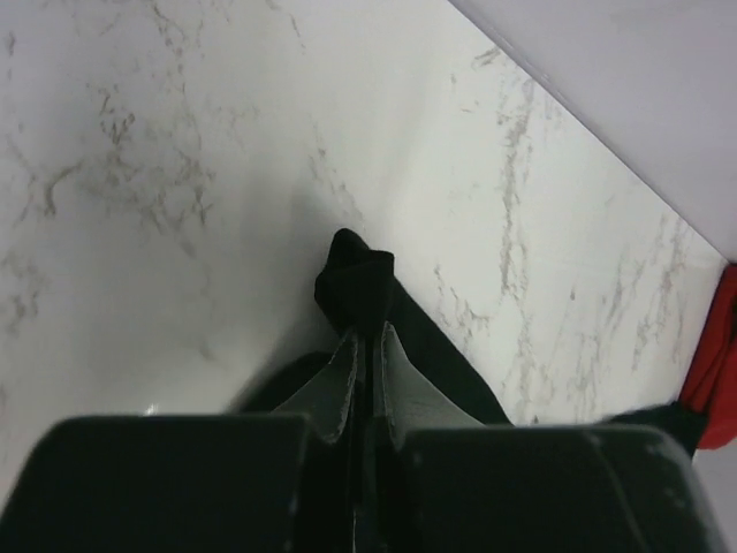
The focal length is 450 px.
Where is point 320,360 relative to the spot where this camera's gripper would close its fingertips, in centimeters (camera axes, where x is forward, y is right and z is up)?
(1.5, -1.8, -1.1)

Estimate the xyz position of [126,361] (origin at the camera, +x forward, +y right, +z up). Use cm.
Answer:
(12.4, -6.9, -2.3)

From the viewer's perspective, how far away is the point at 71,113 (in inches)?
4.07

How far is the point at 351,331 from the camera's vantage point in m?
0.13

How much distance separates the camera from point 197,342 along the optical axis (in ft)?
0.45

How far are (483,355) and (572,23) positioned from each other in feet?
0.50

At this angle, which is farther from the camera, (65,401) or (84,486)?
(65,401)

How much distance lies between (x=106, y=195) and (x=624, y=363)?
15.19 inches

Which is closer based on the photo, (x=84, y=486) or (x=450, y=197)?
(x=84, y=486)

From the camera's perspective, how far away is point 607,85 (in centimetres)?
20.3

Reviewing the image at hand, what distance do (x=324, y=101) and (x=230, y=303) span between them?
0.07 meters

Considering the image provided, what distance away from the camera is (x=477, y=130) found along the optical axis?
0.19 meters

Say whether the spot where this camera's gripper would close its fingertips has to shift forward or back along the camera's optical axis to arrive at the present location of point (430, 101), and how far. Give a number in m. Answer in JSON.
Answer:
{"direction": "forward", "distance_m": 0.021}

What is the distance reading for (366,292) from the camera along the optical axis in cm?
13.9

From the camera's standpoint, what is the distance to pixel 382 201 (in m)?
0.17

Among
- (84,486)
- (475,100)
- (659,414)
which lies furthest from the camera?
(659,414)

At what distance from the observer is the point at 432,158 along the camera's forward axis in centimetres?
17.8

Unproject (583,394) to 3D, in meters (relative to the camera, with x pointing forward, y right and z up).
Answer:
(0.330, 0.153, -0.086)

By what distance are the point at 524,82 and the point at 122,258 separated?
7.07 inches

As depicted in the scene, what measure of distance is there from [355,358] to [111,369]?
0.225ft

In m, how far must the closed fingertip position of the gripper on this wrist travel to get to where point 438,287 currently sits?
0.06

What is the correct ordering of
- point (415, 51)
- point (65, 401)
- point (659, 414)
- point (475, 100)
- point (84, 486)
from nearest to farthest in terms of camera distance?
point (84, 486), point (65, 401), point (415, 51), point (475, 100), point (659, 414)

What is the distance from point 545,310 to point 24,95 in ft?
0.82

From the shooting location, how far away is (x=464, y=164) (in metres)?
0.19

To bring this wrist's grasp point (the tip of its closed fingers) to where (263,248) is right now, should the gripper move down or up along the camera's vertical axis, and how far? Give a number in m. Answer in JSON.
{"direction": "up", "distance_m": 0.028}

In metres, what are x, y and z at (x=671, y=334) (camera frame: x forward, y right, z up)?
(0.434, 0.288, -0.055)
